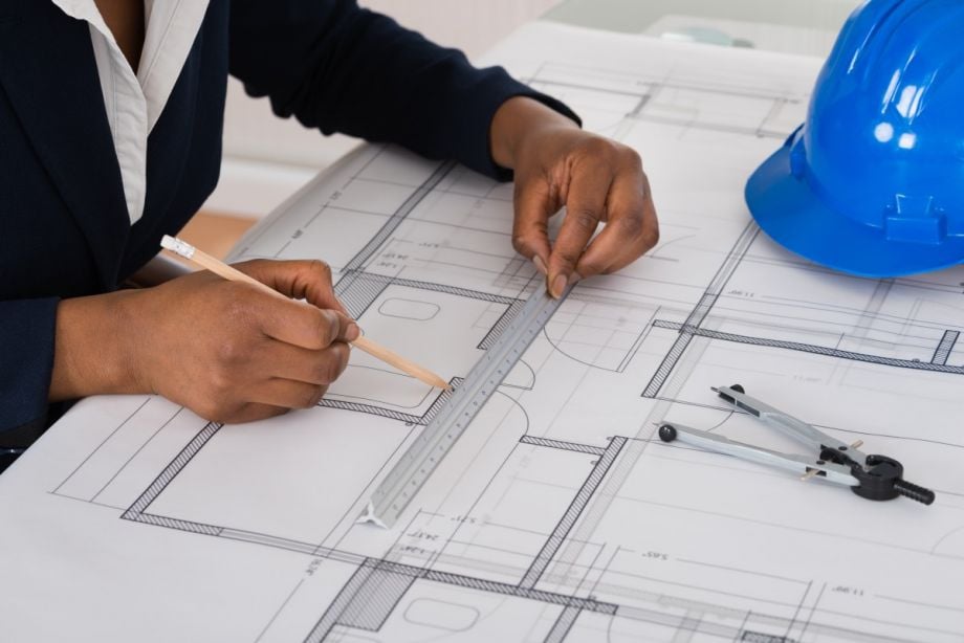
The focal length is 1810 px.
* **farther from viewpoint the metal ruler at (459, 411) vs the point at (745, 142):** The point at (745, 142).
* **farther from viewpoint the wooden pencil at (240, 276) vs the point at (294, 60):** The point at (294, 60).
* **the drafting compass at (808, 466) observed depth:** 93.2 cm.
